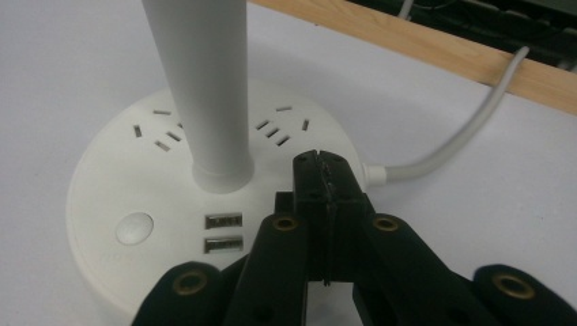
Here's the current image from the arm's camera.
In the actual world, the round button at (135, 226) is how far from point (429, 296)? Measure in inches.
3.7
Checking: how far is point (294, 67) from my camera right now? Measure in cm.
20.7
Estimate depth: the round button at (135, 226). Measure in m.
0.102
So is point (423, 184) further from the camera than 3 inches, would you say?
Yes
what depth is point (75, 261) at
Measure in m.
0.095
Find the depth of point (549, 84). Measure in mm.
253
